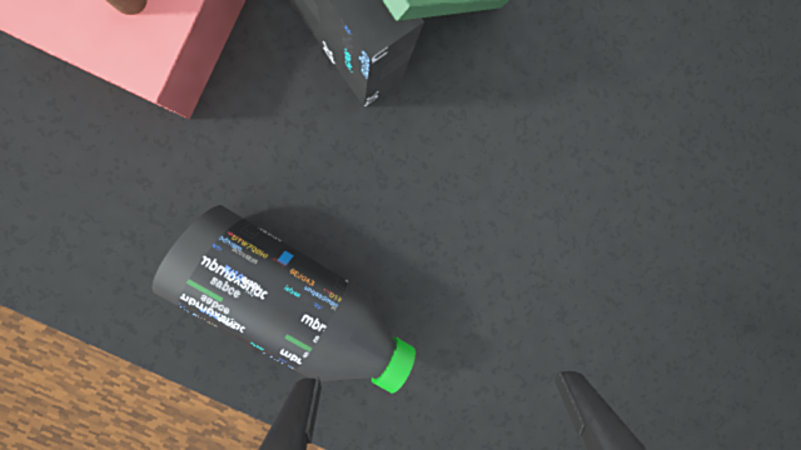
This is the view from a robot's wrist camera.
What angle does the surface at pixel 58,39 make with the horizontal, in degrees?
approximately 0°
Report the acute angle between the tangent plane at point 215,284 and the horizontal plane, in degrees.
approximately 0°
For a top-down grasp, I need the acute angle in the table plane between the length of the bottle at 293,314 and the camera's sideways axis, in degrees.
approximately 33°
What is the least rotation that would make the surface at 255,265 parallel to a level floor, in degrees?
approximately 35°
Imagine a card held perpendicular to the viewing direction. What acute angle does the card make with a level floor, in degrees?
approximately 8°
